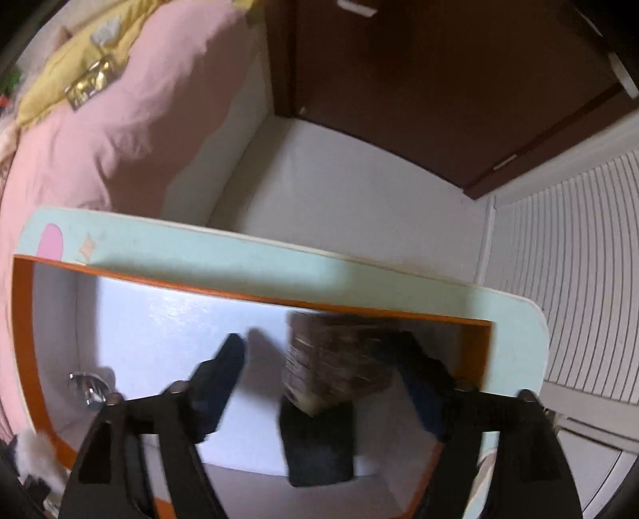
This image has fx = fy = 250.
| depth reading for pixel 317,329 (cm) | 10.9 |
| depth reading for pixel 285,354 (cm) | 13.4 |
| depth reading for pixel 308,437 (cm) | 10.8 |
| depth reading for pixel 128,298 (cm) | 12.2 |
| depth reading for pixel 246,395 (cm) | 13.1 |
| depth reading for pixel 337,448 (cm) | 10.8 |
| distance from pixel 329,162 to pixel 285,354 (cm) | 63.7 |
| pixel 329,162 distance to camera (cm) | 65.7 |
